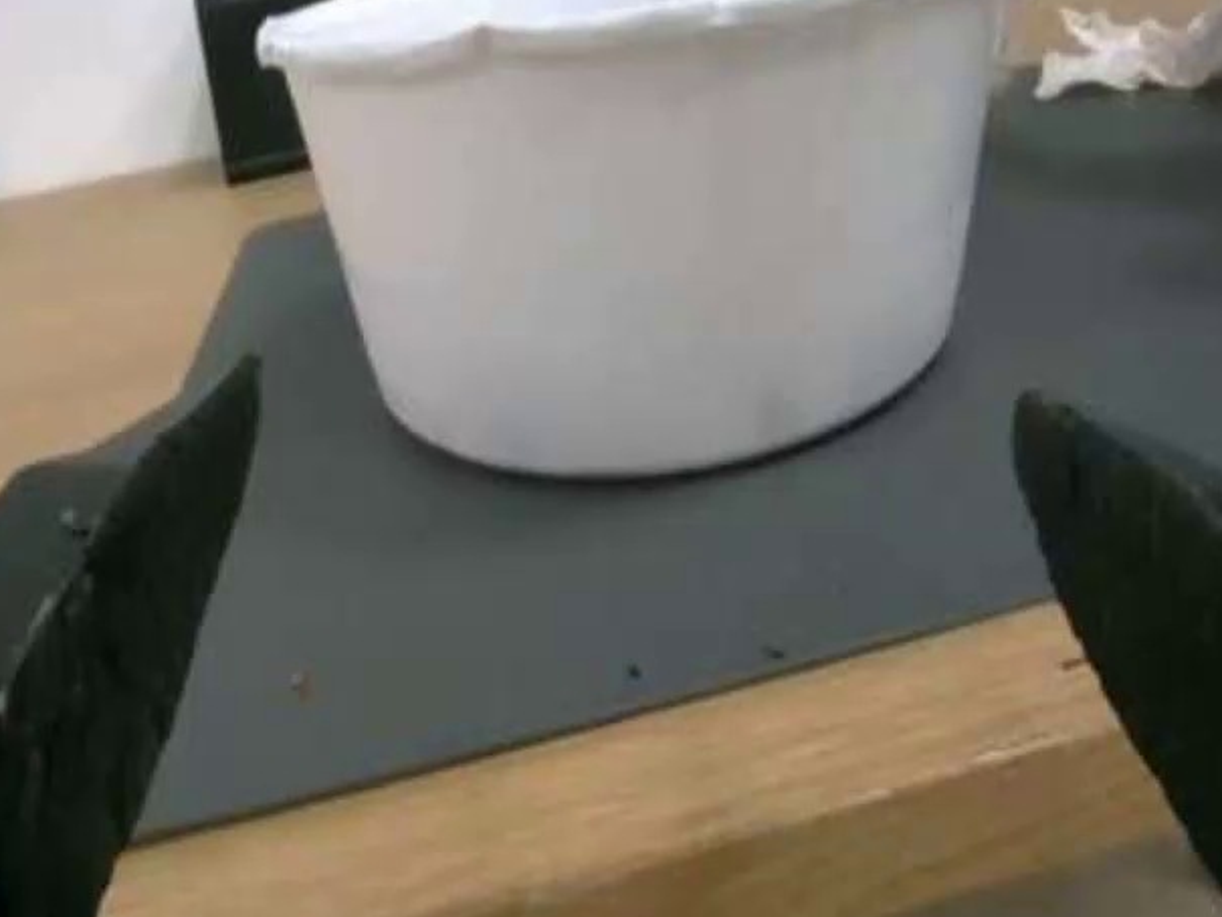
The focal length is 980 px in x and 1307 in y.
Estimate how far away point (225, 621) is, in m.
0.243
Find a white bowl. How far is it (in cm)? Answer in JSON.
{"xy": [659, 174], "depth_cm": 21.7}
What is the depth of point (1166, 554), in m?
0.096
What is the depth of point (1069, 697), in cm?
18.5
